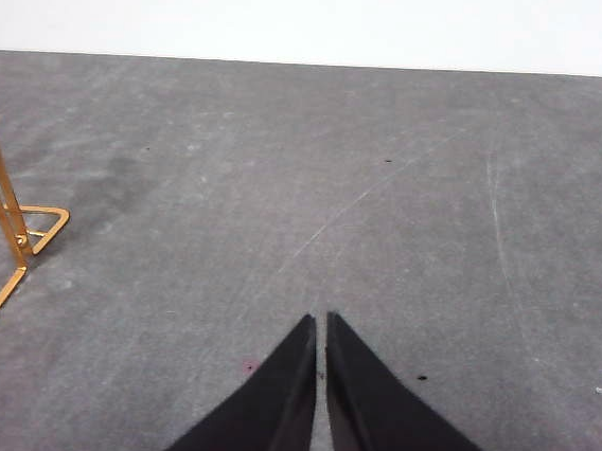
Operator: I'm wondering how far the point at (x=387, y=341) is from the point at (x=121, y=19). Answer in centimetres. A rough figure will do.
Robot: Best guess: 61 cm.
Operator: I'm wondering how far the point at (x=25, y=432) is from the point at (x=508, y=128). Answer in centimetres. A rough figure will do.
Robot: Best guess: 50 cm.
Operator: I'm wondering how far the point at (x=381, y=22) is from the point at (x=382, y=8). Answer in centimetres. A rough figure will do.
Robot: Best guess: 2 cm.
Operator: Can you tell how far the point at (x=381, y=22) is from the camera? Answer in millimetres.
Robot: 651 mm from the camera.
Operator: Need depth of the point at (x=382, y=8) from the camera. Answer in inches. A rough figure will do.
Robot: It's roughly 25 in from the lens.
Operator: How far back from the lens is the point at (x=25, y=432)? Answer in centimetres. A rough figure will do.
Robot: 22 cm from the camera.
